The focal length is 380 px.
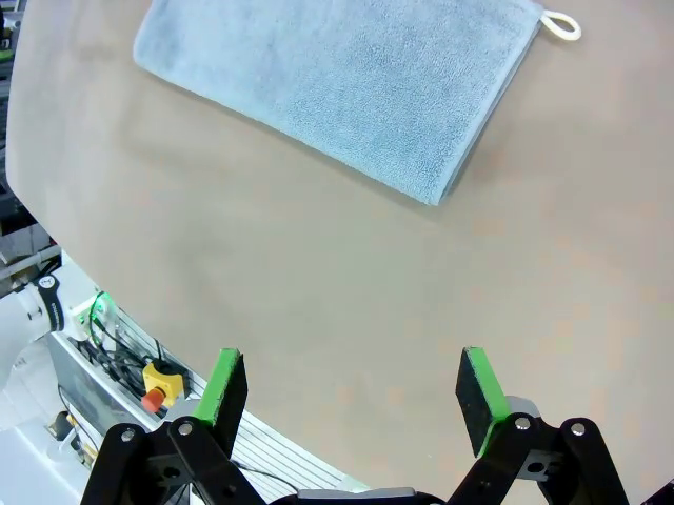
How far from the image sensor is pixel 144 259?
431 millimetres

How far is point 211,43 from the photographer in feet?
0.984

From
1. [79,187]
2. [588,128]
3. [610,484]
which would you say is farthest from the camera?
[79,187]

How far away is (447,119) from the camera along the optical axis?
24.6cm

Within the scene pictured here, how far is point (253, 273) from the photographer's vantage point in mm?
364

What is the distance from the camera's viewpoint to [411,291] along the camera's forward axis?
0.304 meters

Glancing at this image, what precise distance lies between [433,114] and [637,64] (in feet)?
0.528

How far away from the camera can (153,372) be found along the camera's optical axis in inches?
26.33

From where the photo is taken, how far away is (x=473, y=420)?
0.114 meters

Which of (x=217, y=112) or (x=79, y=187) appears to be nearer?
(x=217, y=112)

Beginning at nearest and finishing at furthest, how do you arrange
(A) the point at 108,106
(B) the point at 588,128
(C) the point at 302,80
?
(B) the point at 588,128 → (C) the point at 302,80 → (A) the point at 108,106

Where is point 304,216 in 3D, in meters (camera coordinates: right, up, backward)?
(-0.029, 0.036, -0.322)

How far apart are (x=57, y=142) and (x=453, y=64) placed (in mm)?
560

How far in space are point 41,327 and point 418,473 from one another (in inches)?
29.50

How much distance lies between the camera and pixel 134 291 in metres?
0.463

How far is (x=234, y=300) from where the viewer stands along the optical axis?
1.270 ft

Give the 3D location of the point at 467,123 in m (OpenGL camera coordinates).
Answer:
(0.088, 0.093, -0.241)

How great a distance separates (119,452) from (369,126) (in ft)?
0.842

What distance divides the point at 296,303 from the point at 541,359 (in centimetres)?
22.5

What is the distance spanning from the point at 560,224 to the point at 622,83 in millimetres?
115

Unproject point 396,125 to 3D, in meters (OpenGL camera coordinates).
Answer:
(0.042, 0.097, -0.262)

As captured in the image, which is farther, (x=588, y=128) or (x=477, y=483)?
(x=588, y=128)

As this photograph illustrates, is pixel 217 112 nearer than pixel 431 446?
Yes
